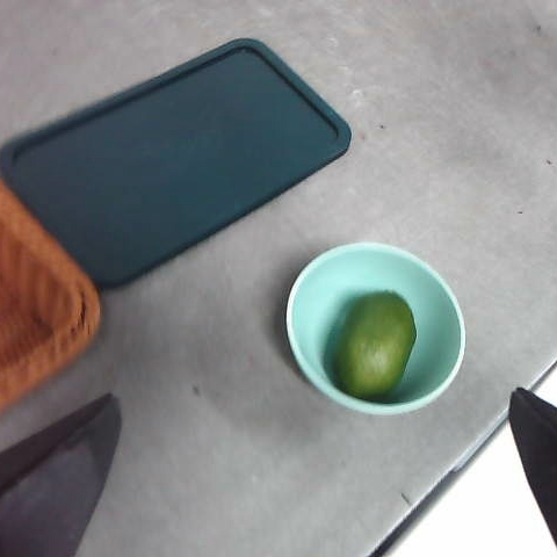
The distance separating the avocado @ x=374, y=344 from the fingertips is 9.1 in.
The bowl @ x=316, y=295 lies ahead of the gripper tips, along the gripper axis, by 9.9 in.
